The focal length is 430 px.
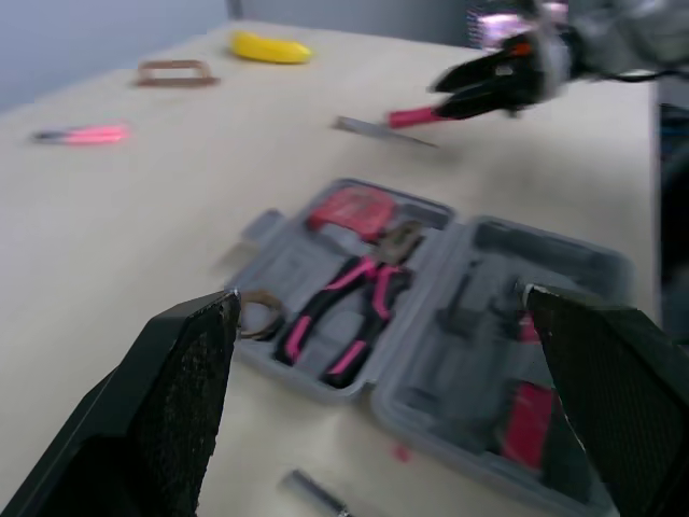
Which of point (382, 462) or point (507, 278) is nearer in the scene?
point (382, 462)

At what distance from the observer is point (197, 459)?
7.3cm

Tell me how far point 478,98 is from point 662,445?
368mm

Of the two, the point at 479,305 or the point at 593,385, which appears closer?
the point at 593,385

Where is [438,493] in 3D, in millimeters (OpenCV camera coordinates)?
(44, 112, 199)

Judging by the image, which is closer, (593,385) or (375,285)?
(593,385)

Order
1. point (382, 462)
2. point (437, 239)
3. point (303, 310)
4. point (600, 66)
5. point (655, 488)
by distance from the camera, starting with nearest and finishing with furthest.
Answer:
point (655, 488) < point (382, 462) < point (303, 310) < point (437, 239) < point (600, 66)

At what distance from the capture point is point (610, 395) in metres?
0.071

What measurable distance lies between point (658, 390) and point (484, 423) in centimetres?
17.1

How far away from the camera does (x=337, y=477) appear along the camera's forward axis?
0.677ft

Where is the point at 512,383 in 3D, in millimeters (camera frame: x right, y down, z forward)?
(90, 68, 227)

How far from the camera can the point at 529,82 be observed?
36.6 cm

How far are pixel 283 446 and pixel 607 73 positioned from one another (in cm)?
40.0

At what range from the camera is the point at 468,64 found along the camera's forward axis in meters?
0.406

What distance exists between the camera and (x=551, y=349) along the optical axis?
0.305ft

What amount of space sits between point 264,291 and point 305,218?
83 mm

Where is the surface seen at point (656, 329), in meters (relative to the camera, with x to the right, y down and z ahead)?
(0.052, 0.012, 0.070)

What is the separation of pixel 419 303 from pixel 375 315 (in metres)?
0.030

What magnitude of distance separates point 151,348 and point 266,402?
18.3cm

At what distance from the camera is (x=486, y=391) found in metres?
0.230

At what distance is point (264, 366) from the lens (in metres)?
0.247

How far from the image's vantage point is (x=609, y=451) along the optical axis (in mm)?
72

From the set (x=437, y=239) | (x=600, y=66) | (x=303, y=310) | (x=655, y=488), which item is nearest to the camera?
(x=655, y=488)
